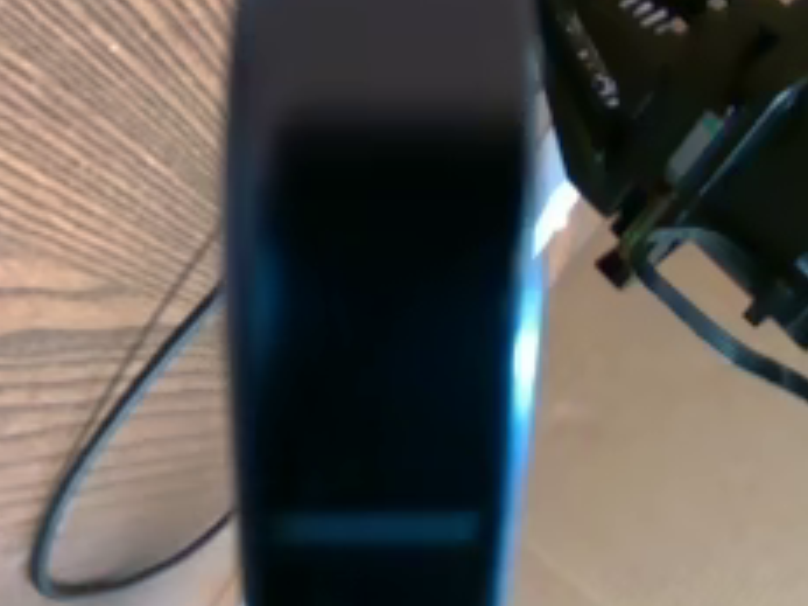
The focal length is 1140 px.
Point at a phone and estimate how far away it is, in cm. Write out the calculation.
Location: (376, 267)
Opposite edges: (229, 306), (536, 306)
Apparent size = 536 - 229 = 307 px
Physical size ≈ 1.3 cm
Depth = focal length × physical size / apparent size = 1140 × 1.3 / 307 = 4.8 cm
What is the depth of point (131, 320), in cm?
31.1
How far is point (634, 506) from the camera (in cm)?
94.2
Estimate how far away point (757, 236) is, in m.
0.326
